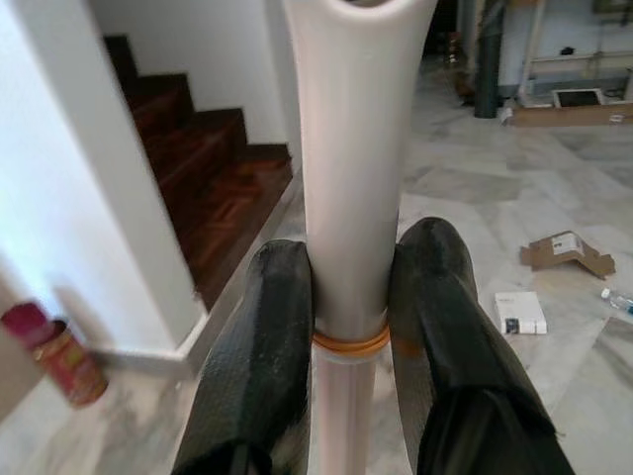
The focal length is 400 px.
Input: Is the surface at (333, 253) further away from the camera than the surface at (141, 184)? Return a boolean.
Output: False
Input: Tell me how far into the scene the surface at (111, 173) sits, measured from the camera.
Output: 0.767 m.
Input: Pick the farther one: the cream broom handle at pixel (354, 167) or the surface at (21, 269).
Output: The surface at (21, 269).
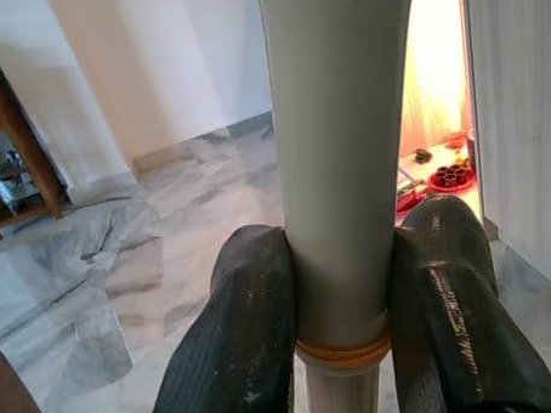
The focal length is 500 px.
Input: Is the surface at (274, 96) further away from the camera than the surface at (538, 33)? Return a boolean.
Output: False
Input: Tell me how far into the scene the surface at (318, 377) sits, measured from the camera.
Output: 0.108 m.
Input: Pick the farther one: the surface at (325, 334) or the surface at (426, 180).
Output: The surface at (426, 180).
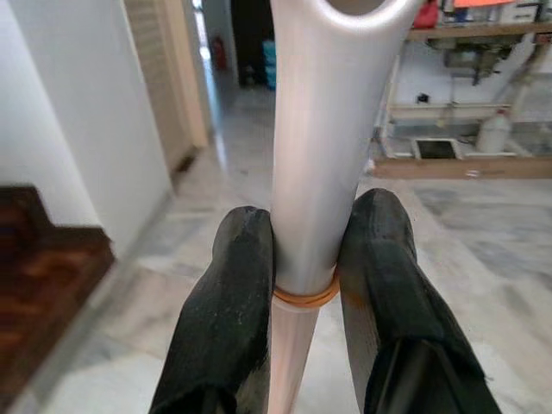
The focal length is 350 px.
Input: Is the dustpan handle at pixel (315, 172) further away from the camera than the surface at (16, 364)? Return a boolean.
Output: False
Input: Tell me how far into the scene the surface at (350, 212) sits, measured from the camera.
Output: 0.086 m.
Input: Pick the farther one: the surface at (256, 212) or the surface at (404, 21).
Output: The surface at (256, 212).
